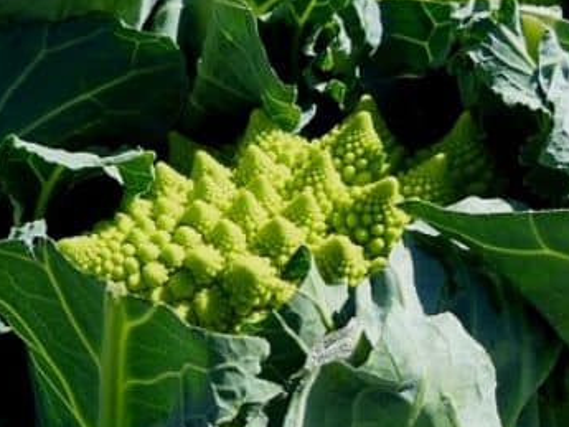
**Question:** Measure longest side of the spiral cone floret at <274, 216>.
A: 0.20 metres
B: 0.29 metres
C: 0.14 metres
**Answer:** C

